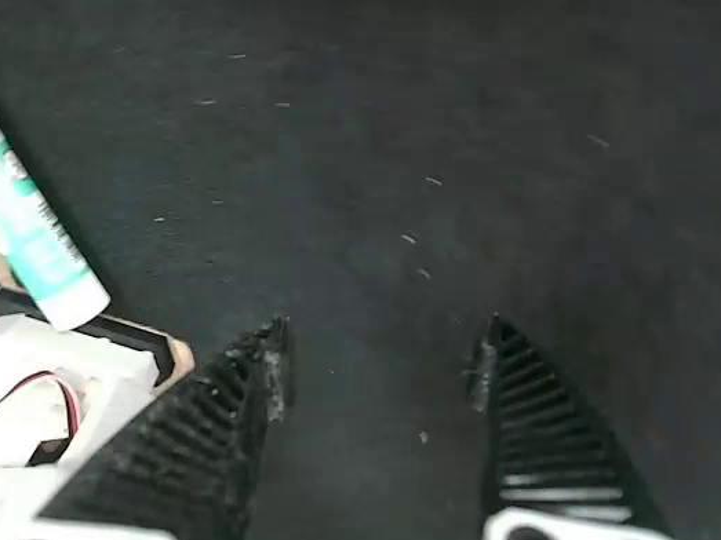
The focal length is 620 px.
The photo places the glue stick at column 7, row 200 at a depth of 7.2 in.
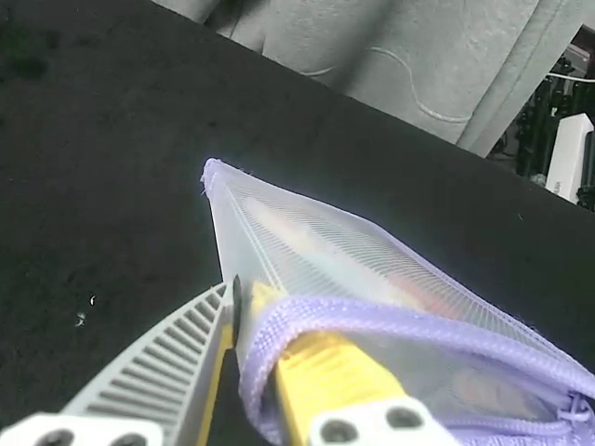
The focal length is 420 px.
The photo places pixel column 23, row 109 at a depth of 13.0 in.
